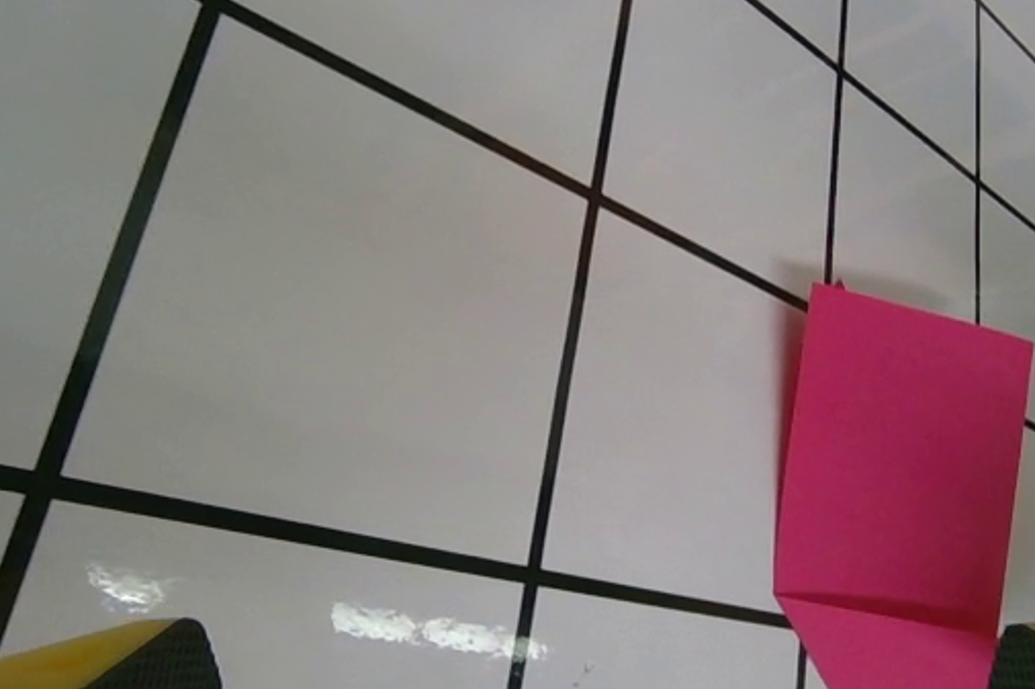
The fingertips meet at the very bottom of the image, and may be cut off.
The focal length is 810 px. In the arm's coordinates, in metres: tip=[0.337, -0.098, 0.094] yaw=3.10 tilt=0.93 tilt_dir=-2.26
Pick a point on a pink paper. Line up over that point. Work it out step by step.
Pink paper: at (898, 463)
Where the gripper would land: (329, 615)
Offset right in the image ≈ 0.176 m
Offset up in the image ≈ 0.040 m
Image right, in the arm's axes = (cos(yaw), sin(yaw)) = (cos(3.10), sin(3.10)) = (-0.999, 0.042)
Image up, in the arm's axes = (-sin(yaw), cos(yaw)) = (-0.042, -0.999)
Move = offset right × image right + offset up × image up = 0.176 × (-0.999, 0.042) + 0.040 × (-0.042, -0.999) = (-0.178, -0.033) m
Goal = tip + move = (0.337, -0.098) + (-0.178, -0.033) = (0.159, -0.131) m
Length of the move = √((-0.178)² + (-0.033)²) = 0.181 m
Lined up before the move (within 0.02 m)? 0.181 ≥ 0.02, so no
